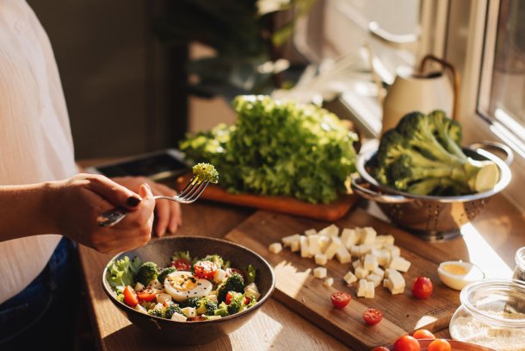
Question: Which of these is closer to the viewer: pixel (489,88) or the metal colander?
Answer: The metal colander.

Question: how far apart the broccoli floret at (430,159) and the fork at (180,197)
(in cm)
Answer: 42 cm.

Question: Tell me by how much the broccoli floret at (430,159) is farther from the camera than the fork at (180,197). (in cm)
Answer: 21 cm.

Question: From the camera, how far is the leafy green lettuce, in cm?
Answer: 172 cm.

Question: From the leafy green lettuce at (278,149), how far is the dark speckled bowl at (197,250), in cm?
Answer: 30 cm.

